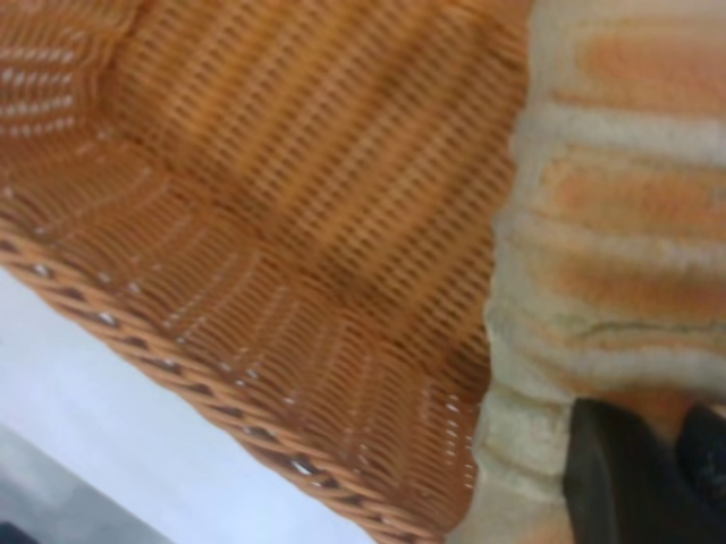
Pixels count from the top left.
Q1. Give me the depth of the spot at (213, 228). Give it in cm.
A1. 28.5 centimeters

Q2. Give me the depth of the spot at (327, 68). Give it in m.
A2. 0.283 meters

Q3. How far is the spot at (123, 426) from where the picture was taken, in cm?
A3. 32.9 centimeters

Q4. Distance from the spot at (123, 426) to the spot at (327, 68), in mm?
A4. 190 millimeters

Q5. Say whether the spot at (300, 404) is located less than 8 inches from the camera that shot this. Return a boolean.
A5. false

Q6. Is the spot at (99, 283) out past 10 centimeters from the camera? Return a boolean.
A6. true

